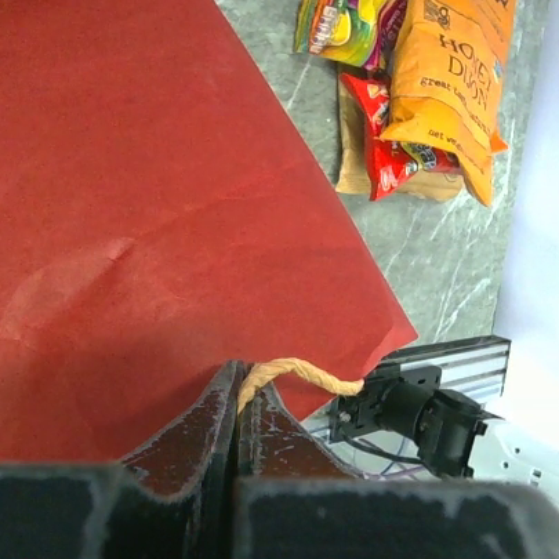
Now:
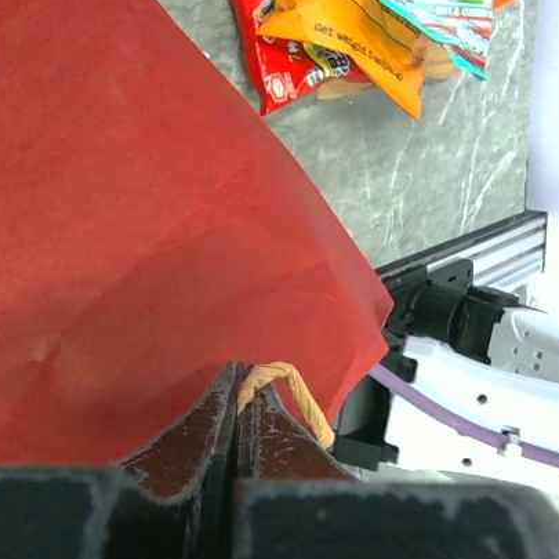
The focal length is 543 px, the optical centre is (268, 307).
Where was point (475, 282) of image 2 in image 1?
[441, 388]
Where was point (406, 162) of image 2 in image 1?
[397, 265]
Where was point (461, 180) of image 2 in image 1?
[441, 293]
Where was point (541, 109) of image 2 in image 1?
[515, 248]
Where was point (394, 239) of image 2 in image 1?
hidden
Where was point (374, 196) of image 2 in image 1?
hidden
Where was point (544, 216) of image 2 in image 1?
[508, 343]
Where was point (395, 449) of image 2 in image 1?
hidden
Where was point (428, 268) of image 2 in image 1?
[401, 367]
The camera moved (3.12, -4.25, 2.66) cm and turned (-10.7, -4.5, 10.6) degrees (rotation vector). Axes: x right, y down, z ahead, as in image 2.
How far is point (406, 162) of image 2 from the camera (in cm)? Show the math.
Match in image 1: (397, 265)
Lens distortion: small
With the camera's turn undone = (397, 265) rotated by (10.7, 4.5, -10.6) degrees = (428, 130)
Disparity in y = 130 - 162 = -32 px
Pixels from centre = 130 - 307 = -177 px
Depth = (focal length × move down - pixels from centre × move ahead) / disparity = (543 × (-4.25) - (-177) × 2.66) / (-32) = (-2307.75 - (-470.82)) / (-32) = -1836.93 / (-32) = 57.4 cm
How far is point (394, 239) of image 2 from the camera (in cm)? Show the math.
Match in image 1: hidden, so can't triangulate
Depth ≈ 59.9 cm
